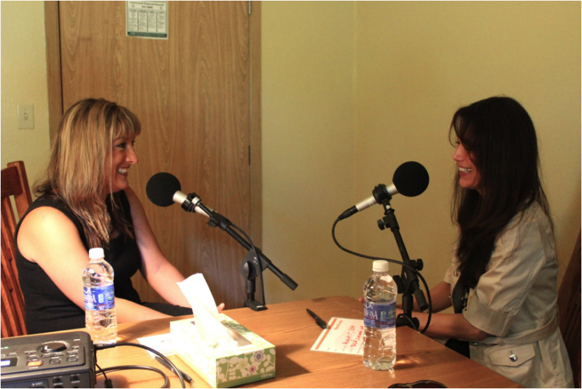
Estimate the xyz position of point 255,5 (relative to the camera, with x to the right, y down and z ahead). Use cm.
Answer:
(-21, -110, 288)

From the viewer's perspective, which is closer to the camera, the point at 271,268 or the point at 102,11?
the point at 271,268

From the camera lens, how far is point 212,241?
2.88m

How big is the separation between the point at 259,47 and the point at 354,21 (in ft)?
2.22

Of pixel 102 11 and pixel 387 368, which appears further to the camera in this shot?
pixel 102 11

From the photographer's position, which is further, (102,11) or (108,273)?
(102,11)

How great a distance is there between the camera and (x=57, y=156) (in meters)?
1.66

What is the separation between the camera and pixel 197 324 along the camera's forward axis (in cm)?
98

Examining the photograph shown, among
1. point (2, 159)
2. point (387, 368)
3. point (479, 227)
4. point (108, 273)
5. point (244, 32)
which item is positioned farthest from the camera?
point (244, 32)

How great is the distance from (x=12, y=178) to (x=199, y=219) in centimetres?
130

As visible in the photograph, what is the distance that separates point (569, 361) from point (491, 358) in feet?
0.84

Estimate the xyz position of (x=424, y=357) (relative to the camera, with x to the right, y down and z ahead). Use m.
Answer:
(0.30, 0.36, 1.10)

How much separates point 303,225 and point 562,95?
65.6 inches

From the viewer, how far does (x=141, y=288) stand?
2734mm

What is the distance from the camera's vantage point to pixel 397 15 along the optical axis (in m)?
2.75

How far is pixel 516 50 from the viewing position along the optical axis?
2.03 m

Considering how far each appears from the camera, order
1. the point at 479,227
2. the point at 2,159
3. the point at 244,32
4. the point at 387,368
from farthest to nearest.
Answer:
the point at 244,32, the point at 2,159, the point at 479,227, the point at 387,368

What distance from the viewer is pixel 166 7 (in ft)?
8.85

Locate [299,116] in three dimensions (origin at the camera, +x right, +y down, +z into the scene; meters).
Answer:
(0.05, -0.48, 3.04)

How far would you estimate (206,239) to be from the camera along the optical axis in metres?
2.86

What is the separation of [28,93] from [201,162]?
3.05 ft

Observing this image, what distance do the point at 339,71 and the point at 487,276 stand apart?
6.55 ft

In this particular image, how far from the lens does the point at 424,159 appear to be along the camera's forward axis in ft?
8.41
